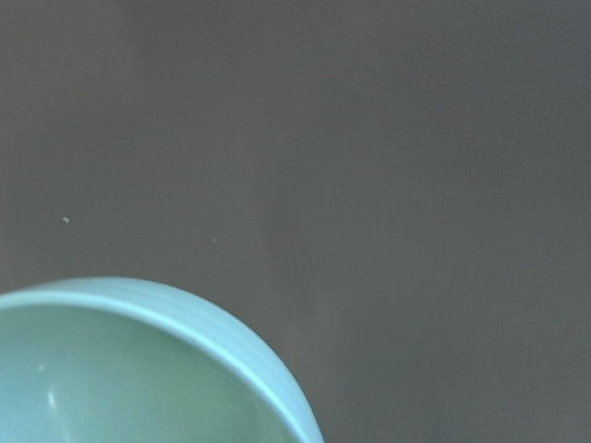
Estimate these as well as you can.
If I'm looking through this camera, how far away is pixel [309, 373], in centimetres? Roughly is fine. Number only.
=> 23
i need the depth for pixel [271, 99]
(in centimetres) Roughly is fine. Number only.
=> 20
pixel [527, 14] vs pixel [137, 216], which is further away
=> pixel [137, 216]
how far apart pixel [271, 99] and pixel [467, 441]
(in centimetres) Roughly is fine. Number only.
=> 16
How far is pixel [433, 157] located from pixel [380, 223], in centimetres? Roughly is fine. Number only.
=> 3
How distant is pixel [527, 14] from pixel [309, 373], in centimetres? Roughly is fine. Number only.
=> 16
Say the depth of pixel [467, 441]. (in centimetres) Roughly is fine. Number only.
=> 22
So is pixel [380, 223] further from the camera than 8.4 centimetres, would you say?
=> Yep
